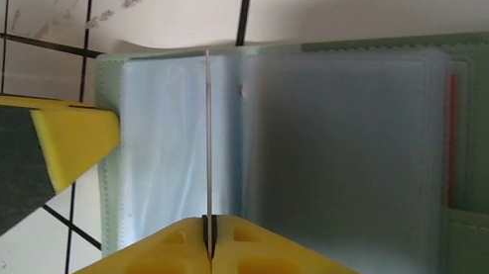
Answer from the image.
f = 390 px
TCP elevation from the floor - 2 in
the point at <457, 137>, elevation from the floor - 0 in
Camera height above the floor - 5 in
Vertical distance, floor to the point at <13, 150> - 2 in
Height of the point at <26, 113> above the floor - 2 in
